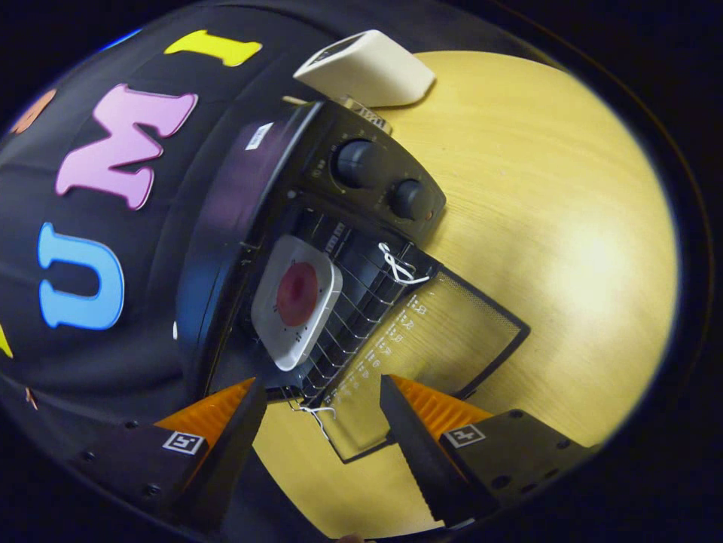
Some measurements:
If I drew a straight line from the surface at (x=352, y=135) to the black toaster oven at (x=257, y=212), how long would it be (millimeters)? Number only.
84
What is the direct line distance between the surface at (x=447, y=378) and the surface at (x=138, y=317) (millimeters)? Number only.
792
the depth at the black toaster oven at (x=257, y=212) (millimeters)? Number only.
131
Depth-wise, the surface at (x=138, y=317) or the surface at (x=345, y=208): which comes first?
surface at (x=345, y=208)
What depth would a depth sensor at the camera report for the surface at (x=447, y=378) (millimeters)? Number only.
226
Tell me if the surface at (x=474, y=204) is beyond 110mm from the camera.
yes
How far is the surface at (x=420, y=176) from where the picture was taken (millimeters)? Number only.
197
